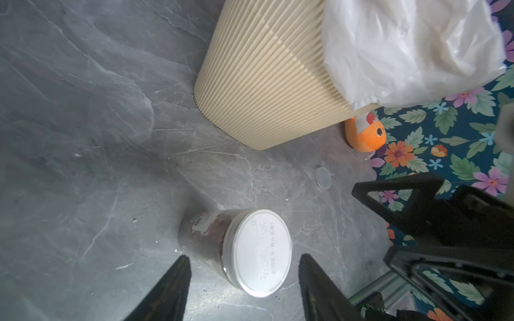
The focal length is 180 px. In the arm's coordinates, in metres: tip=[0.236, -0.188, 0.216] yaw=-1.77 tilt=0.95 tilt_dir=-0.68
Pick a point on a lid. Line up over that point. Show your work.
Lid: at (261, 250)
Where the gripper would land: (170, 242)
Gap right in the image: about 0.038 m
Gap up in the image: about 0.000 m
Image right, in the arm's axes = (cos(yaw), sin(yaw)) = (cos(-1.77), sin(-1.77)) = (-0.198, -0.980)
Image up, in the arm's axes = (-sin(yaw), cos(yaw)) = (0.980, -0.198)
Move = gap right * image right + gap up * image up = 0.038 * (-0.198, -0.980) + 0.000 * (0.980, -0.198) = (-0.008, -0.037) m
Target = tip + move = (0.236, -0.188) + (-0.008, -0.037) = (0.228, -0.225) m
Distance to move = sqrt((-0.008)^2 + (-0.037)^2) = 0.038 m
Lined up to begin with (within 0.02 m)? 0.038 >= 0.02, so no
